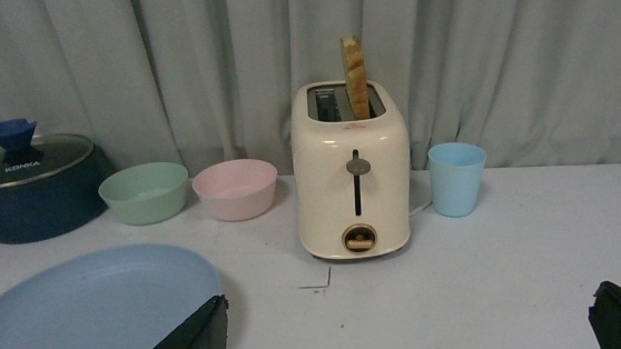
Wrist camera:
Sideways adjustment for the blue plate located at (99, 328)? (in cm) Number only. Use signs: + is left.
+26.5
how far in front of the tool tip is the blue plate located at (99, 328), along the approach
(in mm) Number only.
238
